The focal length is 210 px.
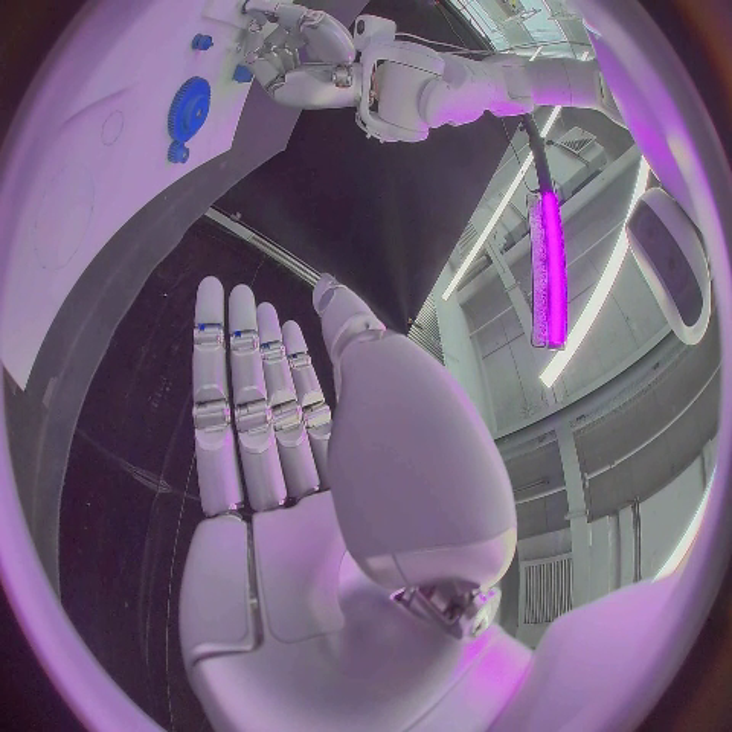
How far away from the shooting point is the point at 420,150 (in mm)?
835

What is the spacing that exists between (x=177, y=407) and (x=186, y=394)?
0.164ft

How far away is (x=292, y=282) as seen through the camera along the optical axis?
0.98 metres

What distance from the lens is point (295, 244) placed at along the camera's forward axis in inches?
37.93

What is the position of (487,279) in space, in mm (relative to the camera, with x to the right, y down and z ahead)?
(2065, -1120, 2846)

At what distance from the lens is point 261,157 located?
0.39 m

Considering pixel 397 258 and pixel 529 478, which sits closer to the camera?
pixel 397 258

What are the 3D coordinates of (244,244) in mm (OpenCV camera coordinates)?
(-571, -483, 860)

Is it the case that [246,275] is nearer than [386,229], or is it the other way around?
[246,275]

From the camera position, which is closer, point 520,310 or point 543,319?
point 543,319

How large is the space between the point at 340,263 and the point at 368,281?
0.21m

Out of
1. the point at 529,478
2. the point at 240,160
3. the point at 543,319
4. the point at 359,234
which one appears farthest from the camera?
the point at 529,478

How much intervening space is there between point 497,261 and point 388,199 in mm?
2280

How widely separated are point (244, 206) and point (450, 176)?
3.765 ft

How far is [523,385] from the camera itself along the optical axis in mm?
2071

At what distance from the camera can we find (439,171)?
0.93 m

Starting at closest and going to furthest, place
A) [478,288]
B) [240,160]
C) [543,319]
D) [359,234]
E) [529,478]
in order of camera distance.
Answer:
[240,160], [543,319], [359,234], [529,478], [478,288]

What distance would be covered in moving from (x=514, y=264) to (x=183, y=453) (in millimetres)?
3736

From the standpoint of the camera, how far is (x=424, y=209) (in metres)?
1.05

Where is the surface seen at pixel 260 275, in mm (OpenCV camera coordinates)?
(-478, -349, 881)

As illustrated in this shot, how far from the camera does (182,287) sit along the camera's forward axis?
0.64 meters

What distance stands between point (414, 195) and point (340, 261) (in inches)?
20.45

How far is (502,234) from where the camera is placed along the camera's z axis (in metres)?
2.58
